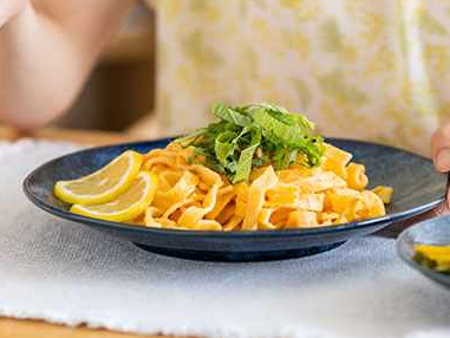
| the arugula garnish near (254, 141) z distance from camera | 92.5 cm |
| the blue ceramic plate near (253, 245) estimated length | 23.6 cm |
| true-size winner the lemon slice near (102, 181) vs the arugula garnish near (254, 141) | the arugula garnish |
